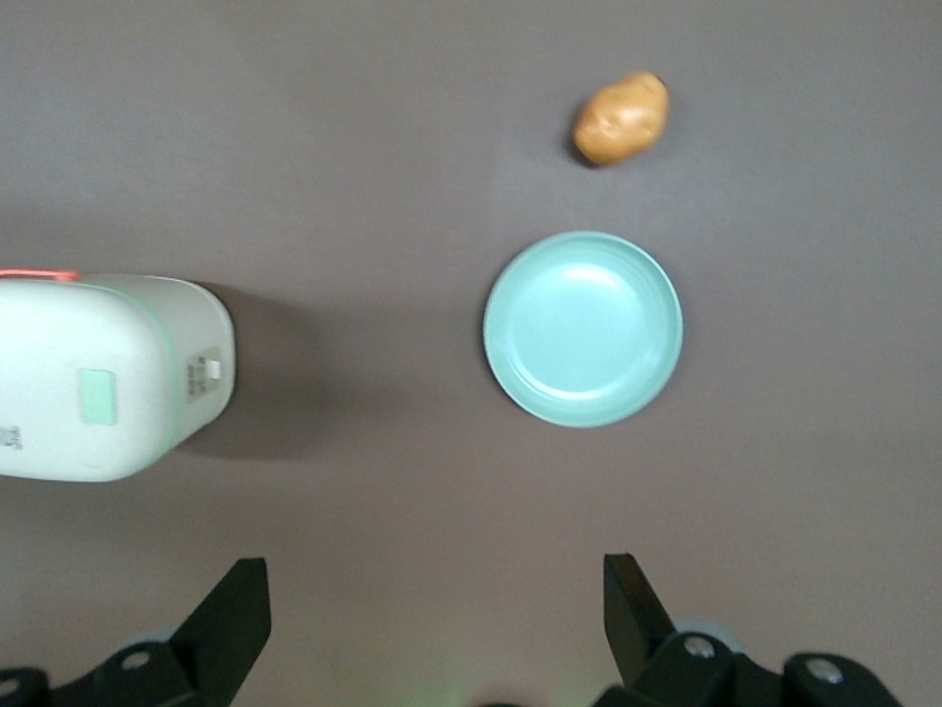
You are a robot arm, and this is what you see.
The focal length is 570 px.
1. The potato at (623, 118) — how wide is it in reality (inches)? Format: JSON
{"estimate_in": 2.5}
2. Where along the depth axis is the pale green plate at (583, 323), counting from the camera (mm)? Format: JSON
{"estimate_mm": 587}
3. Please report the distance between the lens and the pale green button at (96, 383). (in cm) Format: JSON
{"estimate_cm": 43.2}
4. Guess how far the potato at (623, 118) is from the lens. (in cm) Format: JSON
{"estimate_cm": 50.7}
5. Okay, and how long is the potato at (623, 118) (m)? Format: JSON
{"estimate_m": 0.090}
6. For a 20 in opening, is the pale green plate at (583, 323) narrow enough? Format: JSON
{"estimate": true}
